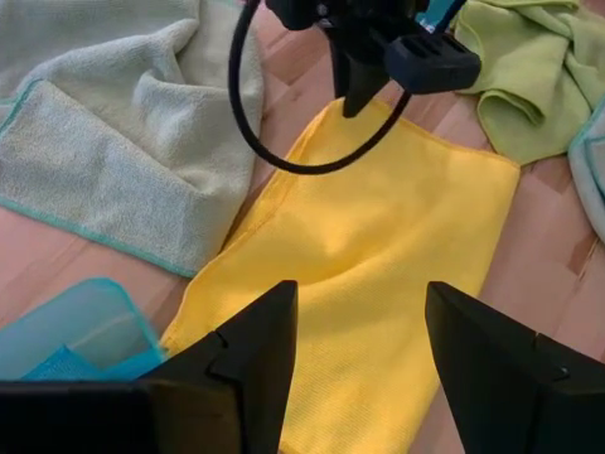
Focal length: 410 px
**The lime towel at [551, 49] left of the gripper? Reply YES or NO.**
NO

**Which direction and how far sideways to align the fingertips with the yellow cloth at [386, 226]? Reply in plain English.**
Something like 3.5 cm to the right.

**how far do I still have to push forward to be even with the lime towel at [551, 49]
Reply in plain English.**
The lime towel at [551, 49] is 35.5 cm ahead.

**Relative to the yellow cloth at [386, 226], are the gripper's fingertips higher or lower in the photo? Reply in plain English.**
The gripper's fingertips are lower in the photo.

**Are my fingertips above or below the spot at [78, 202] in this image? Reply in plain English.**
In the image, the fingertips are below the spot at [78, 202].

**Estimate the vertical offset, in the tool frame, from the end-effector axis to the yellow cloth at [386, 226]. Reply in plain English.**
The gripper should go 5.8 cm down.

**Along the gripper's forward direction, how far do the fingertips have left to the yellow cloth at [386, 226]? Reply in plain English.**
Around 22.7 cm to go.

